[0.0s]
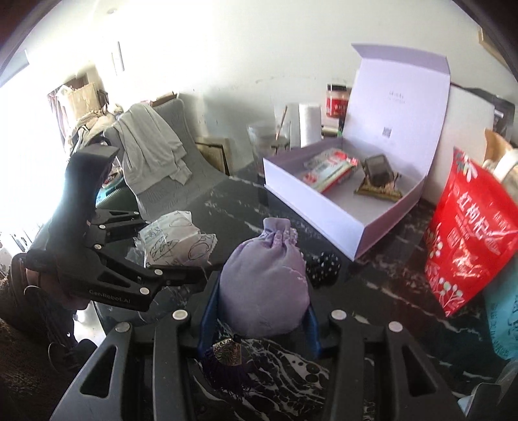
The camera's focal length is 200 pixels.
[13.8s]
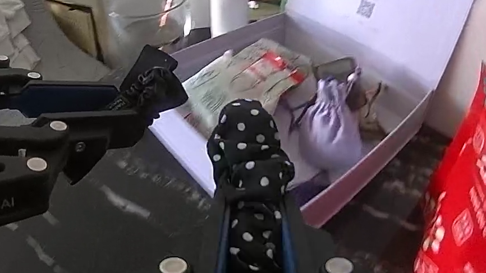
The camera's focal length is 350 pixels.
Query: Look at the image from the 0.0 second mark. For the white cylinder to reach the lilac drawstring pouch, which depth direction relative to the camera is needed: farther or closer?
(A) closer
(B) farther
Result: A
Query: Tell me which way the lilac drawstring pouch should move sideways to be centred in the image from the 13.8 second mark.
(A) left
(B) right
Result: A
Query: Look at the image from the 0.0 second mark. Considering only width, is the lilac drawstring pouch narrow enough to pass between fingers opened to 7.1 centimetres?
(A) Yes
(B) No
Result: A
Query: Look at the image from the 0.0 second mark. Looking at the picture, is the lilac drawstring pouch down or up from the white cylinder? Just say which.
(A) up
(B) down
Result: B
